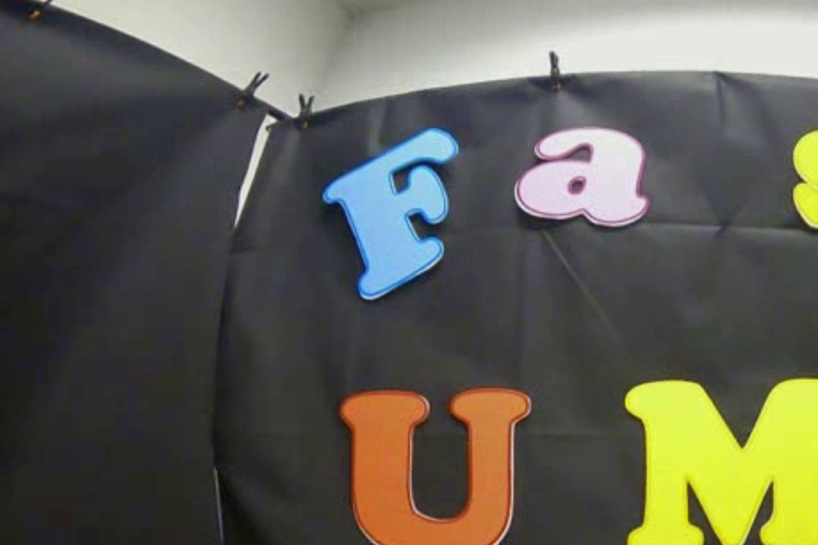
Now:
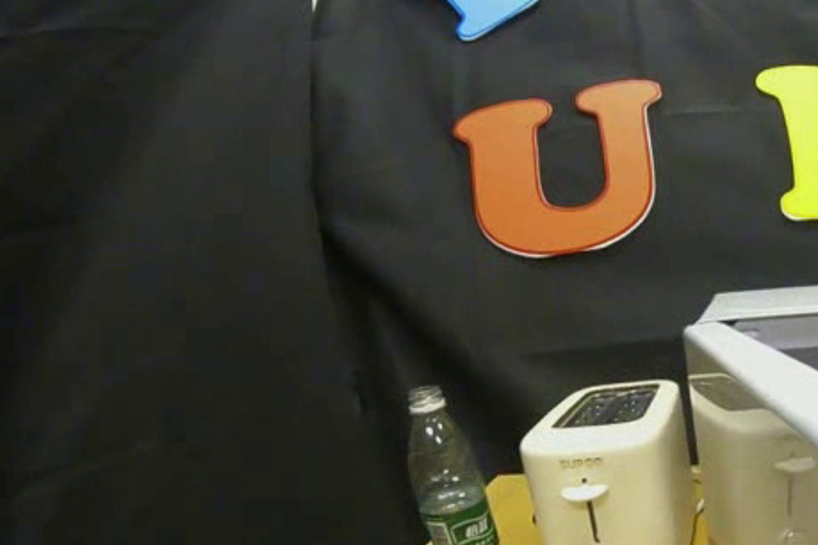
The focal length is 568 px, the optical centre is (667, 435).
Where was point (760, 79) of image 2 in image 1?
[629, 397]
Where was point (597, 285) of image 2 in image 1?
out of view
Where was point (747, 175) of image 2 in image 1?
[601, 504]
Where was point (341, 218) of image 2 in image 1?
[237, 474]
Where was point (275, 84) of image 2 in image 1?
[193, 317]
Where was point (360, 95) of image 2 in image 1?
[267, 348]
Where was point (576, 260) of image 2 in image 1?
out of view
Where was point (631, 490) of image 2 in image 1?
out of view
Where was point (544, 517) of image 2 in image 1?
out of view
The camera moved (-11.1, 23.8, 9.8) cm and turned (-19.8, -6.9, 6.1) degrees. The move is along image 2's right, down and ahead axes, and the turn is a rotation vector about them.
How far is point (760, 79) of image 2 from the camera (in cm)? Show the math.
Same point in image 1: (629, 397)
Lens distortion: too large to triangulate
Depth: about 65.4 cm
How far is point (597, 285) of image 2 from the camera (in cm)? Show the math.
Same point in image 1: out of view, so can't triangulate
Depth: about 74.2 cm
